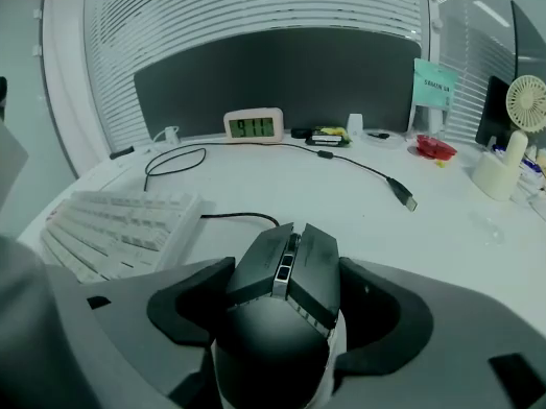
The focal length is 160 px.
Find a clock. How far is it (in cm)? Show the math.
Location: (262, 126)
Edges: (253, 109), (253, 141)
Size in pixels = 141 - 109 = 32 px
Real size ≈ 7.4 cm
Depth = focal length × real size / size in pixels = 160 × 7.4 / 32 = 37.0 cm
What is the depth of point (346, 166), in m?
0.251
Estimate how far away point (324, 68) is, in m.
0.302
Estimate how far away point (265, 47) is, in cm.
28.7
